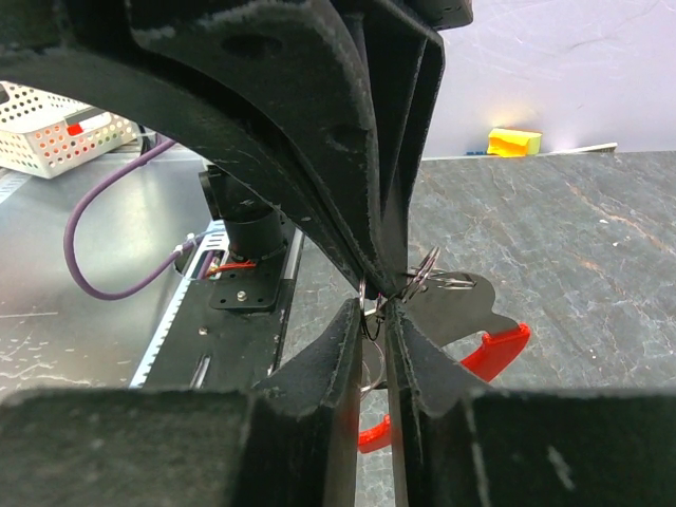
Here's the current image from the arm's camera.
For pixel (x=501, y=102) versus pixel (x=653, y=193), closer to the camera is pixel (x=653, y=193).
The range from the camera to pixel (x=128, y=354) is four hundred sixty millimetres.
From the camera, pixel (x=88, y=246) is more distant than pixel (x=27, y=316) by ninety-six millimetres.
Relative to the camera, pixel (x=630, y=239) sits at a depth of five hundred eighteen millimetres.
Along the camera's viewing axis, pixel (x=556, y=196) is six hundred one millimetres out.
